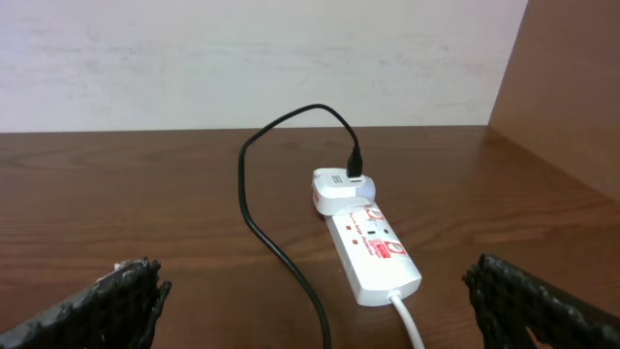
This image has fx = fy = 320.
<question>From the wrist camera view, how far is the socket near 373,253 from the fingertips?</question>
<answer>8.8 inches</answer>
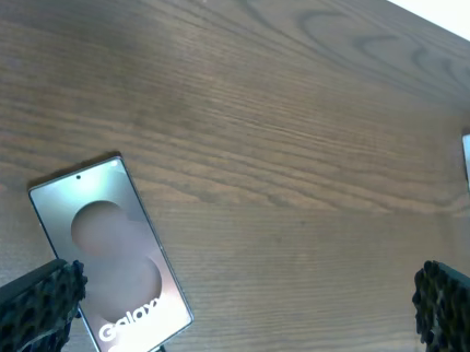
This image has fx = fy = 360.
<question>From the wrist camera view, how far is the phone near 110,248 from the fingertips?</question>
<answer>9.2 inches</answer>
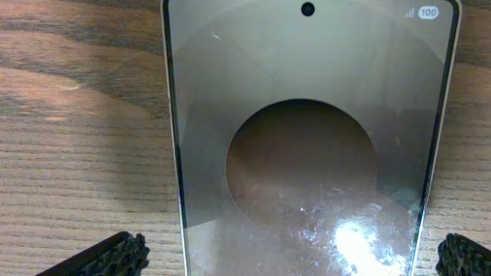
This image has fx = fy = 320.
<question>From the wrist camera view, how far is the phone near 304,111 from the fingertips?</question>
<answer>1.7 inches</answer>
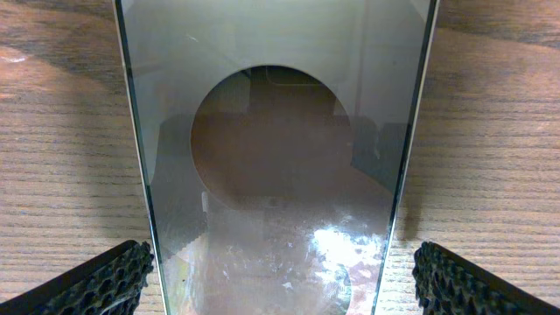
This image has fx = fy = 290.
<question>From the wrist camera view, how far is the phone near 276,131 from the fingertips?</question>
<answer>1.7 inches</answer>
